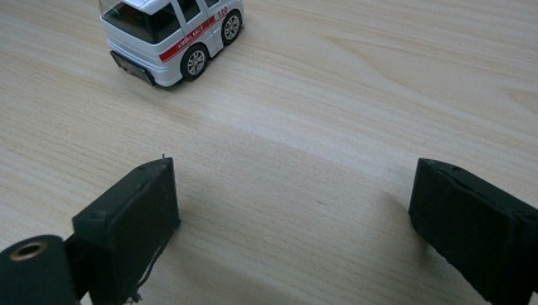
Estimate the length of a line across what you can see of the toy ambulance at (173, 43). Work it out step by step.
Real size ≈ 5.5 cm
Edge pixels: (108, 43), (230, 43)
Size in the image = 230 − 108 = 122 px
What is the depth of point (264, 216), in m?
0.100
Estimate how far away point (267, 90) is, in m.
0.128
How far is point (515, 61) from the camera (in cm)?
13.5
